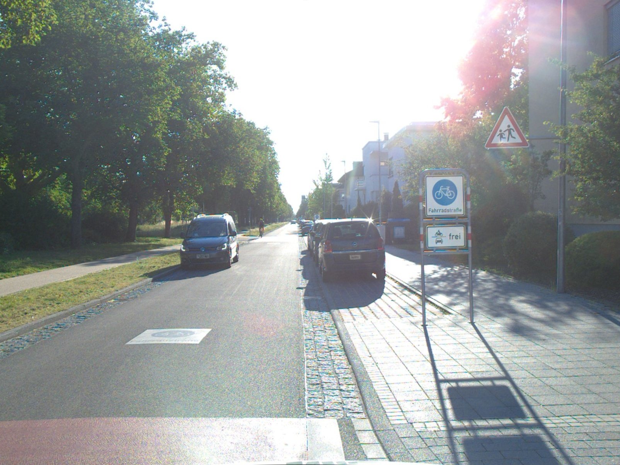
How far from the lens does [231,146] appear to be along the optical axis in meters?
45.7

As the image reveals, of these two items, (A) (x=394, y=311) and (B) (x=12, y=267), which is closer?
(A) (x=394, y=311)

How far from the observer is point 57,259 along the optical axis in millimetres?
22853

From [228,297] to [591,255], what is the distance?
7373 mm

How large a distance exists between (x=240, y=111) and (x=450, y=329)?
4003 centimetres

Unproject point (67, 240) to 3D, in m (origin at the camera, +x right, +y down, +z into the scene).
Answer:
(-12.10, 0.39, 31.10)

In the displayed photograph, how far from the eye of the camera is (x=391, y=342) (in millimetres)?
8222

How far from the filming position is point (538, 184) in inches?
746

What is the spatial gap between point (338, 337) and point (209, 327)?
2.11 metres

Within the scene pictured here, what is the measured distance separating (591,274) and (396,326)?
4.79 meters

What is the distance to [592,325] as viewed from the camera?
8714 mm

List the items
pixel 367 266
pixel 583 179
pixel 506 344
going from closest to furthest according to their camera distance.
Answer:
pixel 506 344
pixel 583 179
pixel 367 266

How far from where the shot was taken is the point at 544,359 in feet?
22.6

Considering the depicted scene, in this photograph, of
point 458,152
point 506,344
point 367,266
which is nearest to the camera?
point 506,344

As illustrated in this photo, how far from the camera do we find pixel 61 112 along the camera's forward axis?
25040 mm

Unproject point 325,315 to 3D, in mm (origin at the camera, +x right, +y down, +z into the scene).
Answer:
(272, 1407, 11125)

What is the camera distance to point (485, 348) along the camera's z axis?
7.53 meters

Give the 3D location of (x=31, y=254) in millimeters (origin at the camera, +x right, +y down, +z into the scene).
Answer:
(-10920, 836, 24407)

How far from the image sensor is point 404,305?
11757mm

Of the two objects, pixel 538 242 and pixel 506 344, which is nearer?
pixel 506 344

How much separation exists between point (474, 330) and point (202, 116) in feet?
125

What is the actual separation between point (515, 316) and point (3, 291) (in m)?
10.8

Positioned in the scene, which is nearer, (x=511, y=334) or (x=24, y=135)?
(x=511, y=334)
